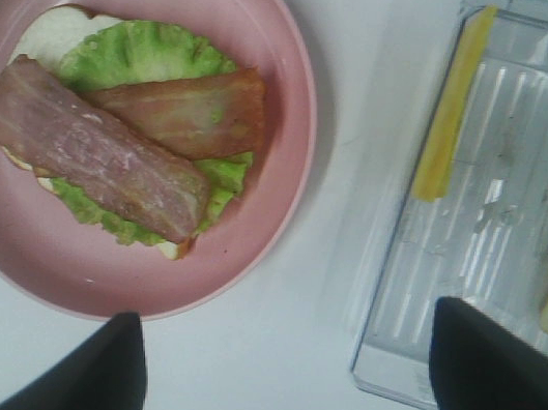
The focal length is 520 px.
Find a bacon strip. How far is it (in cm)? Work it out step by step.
Position in the image: (71, 139)
Edge pixels: (76, 184), (118, 120)
Size in pixels = sqrt((118 - 76)^2 + (184 - 120)^2) = 77 px
Physical size ≈ 4.1 cm
Depth = focal length * physical size / size in pixels = 520 * 4.1 / 77 = 27.7 cm
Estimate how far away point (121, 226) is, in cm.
27.9
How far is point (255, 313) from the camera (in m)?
0.30
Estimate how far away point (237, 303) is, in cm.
30.5
